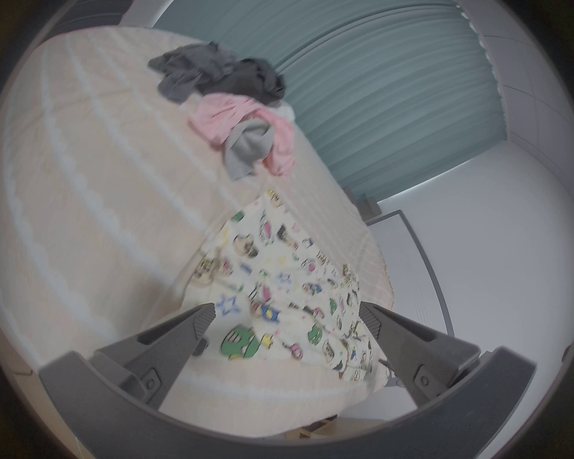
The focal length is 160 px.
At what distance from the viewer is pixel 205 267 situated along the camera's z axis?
16.3 centimetres

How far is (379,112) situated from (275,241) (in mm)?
1563

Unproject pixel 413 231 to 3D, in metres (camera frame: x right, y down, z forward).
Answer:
(1.174, 0.020, 1.180)

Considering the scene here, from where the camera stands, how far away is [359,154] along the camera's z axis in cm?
137.1

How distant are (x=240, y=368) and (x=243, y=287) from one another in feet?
0.335

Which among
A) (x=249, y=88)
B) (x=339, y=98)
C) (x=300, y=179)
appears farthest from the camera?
(x=339, y=98)

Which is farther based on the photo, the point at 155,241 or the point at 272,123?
the point at 272,123

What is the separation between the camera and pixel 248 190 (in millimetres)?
290

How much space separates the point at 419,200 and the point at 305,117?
143.2 cm

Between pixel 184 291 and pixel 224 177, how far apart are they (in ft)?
0.633

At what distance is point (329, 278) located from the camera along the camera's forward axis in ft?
1.313

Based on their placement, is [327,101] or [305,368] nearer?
[305,368]

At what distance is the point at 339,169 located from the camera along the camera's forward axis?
1525mm

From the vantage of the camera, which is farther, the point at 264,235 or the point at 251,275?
the point at 264,235

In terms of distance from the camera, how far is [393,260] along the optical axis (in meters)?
1.158

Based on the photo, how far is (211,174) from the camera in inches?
9.01

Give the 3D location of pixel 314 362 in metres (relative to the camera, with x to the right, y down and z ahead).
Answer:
(0.051, 0.249, 0.232)

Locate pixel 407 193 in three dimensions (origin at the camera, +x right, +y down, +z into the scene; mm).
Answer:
(1391, -420, 1486)

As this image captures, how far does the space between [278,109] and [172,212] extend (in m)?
0.422

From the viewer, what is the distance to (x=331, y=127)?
1.242 meters

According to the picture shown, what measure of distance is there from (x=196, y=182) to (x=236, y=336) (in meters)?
0.206

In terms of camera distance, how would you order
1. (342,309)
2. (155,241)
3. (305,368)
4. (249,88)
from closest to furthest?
(155,241) → (305,368) → (249,88) → (342,309)

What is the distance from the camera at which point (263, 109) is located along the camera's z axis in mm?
300
